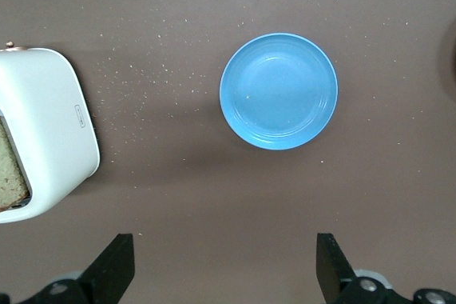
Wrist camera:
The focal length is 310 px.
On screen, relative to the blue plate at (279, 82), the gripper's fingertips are lower.
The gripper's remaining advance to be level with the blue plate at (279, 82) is 37.7 centimetres.
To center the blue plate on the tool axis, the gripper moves 6.7 centimetres to the right and 9.8 centimetres up.
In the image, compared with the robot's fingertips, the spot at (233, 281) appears lower.
